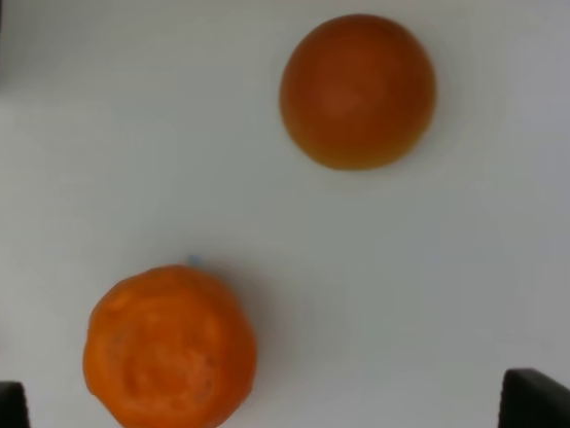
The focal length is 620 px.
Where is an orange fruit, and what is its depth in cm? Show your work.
Pixel: (170, 354)
Edge pixels: (113, 288), (230, 416)
Span in the image = sqrt((230 - 113)^2 + (416 - 288)^2) = 173 px
Real span: about 7.3 cm
Depth = focal length * real span / span in the image = 620 * 7.3 / 173 = 26.2 cm
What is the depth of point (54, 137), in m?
0.316
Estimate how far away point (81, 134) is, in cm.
31.6
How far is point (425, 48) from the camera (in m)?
0.307
